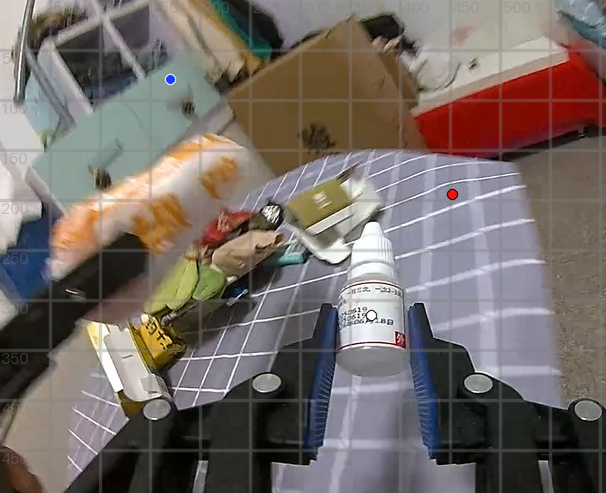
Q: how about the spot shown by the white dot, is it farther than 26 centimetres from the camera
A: No.
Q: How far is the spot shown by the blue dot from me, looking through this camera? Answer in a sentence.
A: The range from the camera to the spot shown by the blue dot is 110 centimetres.
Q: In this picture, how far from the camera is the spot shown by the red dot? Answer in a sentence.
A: Seen from the camera, the spot shown by the red dot lies at a depth of 26 centimetres.
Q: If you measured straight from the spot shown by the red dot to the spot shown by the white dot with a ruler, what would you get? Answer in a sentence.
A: The 3D distance between the spot shown by the red dot and the spot shown by the white dot comes to 19 centimetres.
